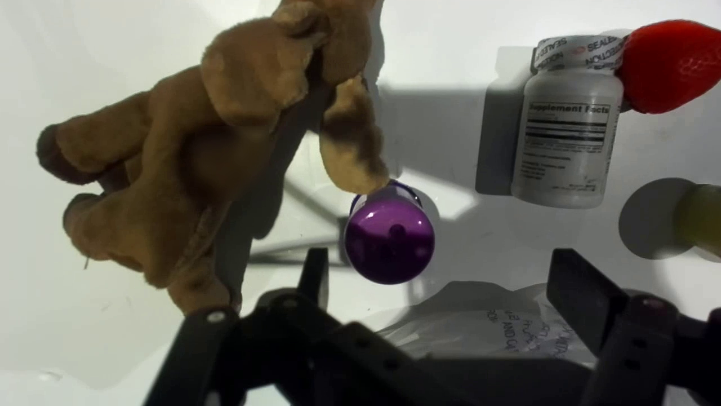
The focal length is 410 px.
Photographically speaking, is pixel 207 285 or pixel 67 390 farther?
pixel 67 390

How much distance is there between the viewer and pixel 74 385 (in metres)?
0.29

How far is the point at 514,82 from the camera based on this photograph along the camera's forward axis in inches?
9.40

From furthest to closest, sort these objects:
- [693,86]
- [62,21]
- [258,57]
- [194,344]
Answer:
1. [62,21]
2. [693,86]
3. [258,57]
4. [194,344]

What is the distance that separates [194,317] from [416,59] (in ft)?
0.62

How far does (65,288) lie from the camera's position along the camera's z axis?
0.908ft

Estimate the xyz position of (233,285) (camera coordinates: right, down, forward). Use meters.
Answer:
(-0.085, 0.053, 0.273)

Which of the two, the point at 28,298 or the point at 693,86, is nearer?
the point at 693,86

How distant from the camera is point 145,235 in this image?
17.0cm

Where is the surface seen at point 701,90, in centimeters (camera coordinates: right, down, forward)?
(16.3, -5.6, 19.9)

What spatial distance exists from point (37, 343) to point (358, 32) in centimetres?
30.0

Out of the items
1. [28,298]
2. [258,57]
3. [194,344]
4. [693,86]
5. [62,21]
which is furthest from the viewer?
[28,298]

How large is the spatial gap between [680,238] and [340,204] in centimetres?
21.2

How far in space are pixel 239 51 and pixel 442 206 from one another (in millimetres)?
150

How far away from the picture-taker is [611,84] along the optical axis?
198mm

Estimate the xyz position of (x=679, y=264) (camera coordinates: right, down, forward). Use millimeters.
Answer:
(200, 37, 261)

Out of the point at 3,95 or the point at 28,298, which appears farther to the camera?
the point at 28,298

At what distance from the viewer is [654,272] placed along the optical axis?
10.34 inches

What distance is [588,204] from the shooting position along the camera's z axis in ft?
0.69

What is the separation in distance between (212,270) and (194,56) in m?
0.12

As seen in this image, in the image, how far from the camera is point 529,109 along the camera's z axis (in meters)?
0.21

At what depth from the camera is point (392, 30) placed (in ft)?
0.77

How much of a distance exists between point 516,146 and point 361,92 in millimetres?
103
